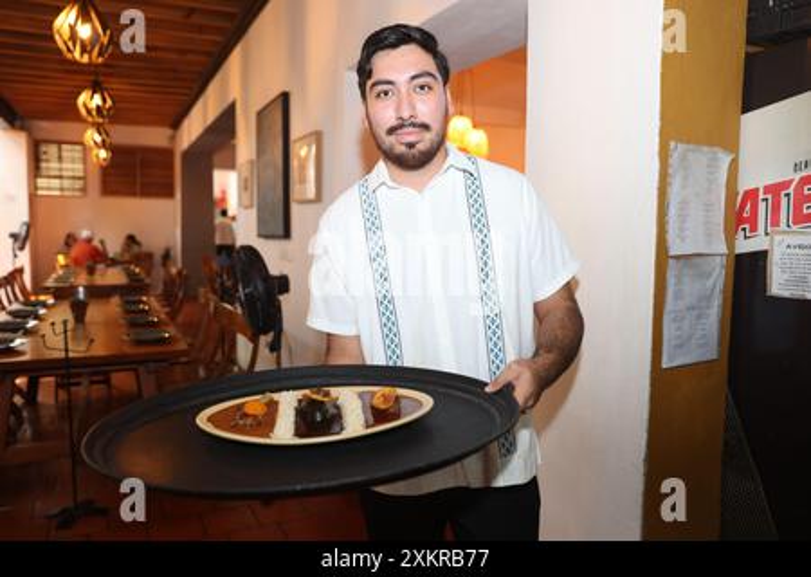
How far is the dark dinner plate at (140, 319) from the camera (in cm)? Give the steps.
Endpoints: (125, 320), (160, 319)
Actual size ≈ 21.1 cm
Size in the image = √((160 − 125)² + (320 − 319)²) = 35 px
Focal length ≈ 620 px
Distance = focal length × actual size ÷ size in the image = 620 × 21.1 ÷ 35 = 373.8 cm
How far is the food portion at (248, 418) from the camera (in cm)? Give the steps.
Endpoints: (207, 417), (274, 423)
Actual size ≈ 12.9 cm
Size in the image = √((274 − 207)² + (423 − 417)²) = 67 px
Distance = focal length × actual size ÷ size in the image = 620 × 12.9 ÷ 67 = 119.4 cm
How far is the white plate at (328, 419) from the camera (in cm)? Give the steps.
Endpoints: (195, 425), (432, 407)
Actual size ≈ 39.0 cm
Size in the image = √((432 − 195)² + (425 − 407)²) = 238 px
Distance = focal length × actual size ÷ size in the image = 620 × 39.0 ÷ 238 = 101.6 cm
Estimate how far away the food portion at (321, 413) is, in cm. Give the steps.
Endpoints: (319, 388), (319, 437)
Actual size ≈ 9.1 cm
Size in the image = 437 − 388 = 49 px
Distance = focal length × actual size ÷ size in the image = 620 × 9.1 ÷ 49 = 115.1 cm
